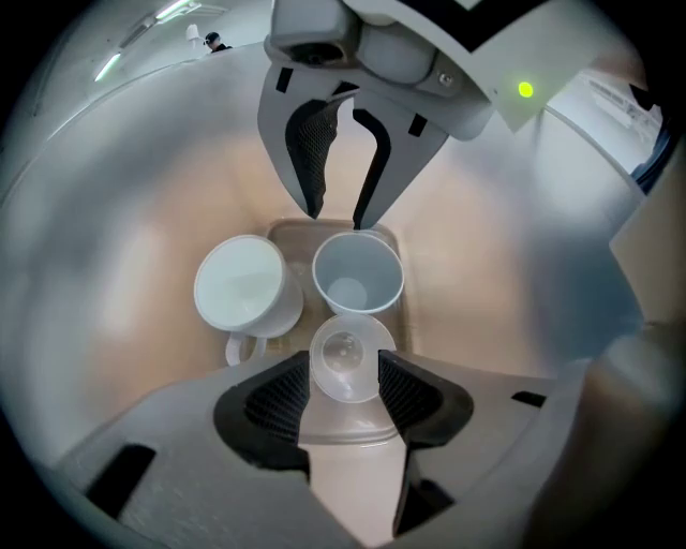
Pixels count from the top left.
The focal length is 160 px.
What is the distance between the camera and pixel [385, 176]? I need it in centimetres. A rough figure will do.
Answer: 8 cm, roughly.
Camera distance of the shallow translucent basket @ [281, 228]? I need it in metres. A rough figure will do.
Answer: The camera is 0.26 m from the shallow translucent basket @ [281, 228].
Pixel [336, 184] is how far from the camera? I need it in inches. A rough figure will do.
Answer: Pixel [336, 184] sits about 12 in away.
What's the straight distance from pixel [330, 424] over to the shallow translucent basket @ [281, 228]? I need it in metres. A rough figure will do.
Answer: ~0.29 m
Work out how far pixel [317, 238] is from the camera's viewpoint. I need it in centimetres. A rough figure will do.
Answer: 25 cm or so.
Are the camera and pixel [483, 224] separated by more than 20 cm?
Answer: yes
